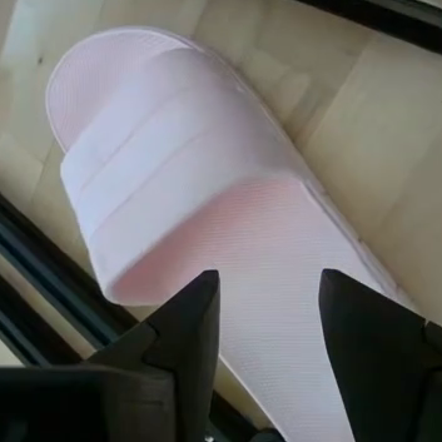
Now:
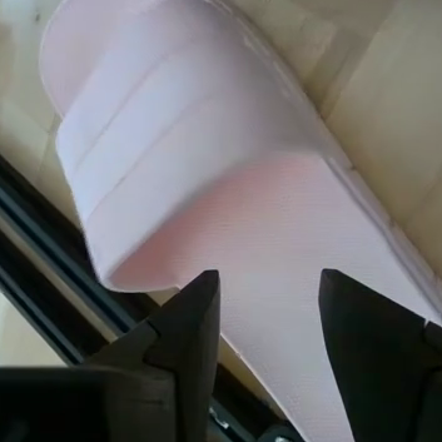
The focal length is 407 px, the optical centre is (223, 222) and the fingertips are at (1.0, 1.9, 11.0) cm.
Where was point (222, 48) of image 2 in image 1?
[219, 91]
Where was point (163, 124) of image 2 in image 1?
[167, 151]
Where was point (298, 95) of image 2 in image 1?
[280, 132]
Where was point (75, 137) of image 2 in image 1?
[83, 161]
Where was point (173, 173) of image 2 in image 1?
[176, 192]
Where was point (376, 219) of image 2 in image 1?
[348, 235]
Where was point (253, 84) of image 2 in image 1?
[245, 121]
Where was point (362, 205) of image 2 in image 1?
[336, 223]
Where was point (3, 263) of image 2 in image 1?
out of view
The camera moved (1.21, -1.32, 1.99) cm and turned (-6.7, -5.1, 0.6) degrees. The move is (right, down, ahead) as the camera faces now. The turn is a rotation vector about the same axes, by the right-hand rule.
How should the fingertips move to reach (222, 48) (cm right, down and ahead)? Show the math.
In image 1: (219, 91)
Lens distortion: small
With the camera's turn undone = (219, 91) rotated by (6.7, 5.1, -0.6) degrees = (254, 35)
Disparity in x = 254 − 222 = 32 px
Pixels from centre = 254 − 223 = 31 px
Depth = (focal length × move right − pixels from centre × move ahead) / disparity = (407 × 1.21 − 31 × 1.99) / 32 = (492.47 − 61.69) / 32 = 430.78 / 32 = 13.5 cm
Right of the camera = (x − centre x) × depth / focal length = (222 − 223) × 13.5 / 407 = 0.0 cm
Down from the camera = (y − centre y) × depth / focal length = (48 − 222) × 13.5 / 407 = -5.8 cm
From the fingertips = (right, down, depth) − fingertips = (0.0, -5.8, 13.5) − (1.0, 1.9, 11.0) = (-1.0, -7.7, 2.5) cm
Between the fingers? no
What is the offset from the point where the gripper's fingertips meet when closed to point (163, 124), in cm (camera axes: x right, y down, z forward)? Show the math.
In image 1: (167, 151)
Lens distortion: small
With the camera's turn undone = (167, 151) rotated by (6.7, 5.1, -0.6) degrees = (202, 102)
Disparity in x = 202 − 163 = 39 px
Pixels from centre = 202 − 223 = -21 px
Depth = (focal length × move right − pixels from centre × move ahead) / disparity = (407 × 1.21 − (-21) × 1.99) / 39 = (492.47 − (-41.79)) / 39 = 534.26 / 39 = 13.7 cm
Right of the camera = (x − centre x) × depth / focal length = (163 − 223) × 13.7 / 407 = -2.0 cm
Down from the camera = (y − centre y) × depth / focal length = (124 − 222) × 13.7 / 407 = -3.3 cm
From the fingertips = (right, down, depth) − fingertips = (-2.0, -3.3, 13.7) − (1.0, 1.9, 11.0) = (-3.0, -5.2, 2.7) cm
Between the fingers? no
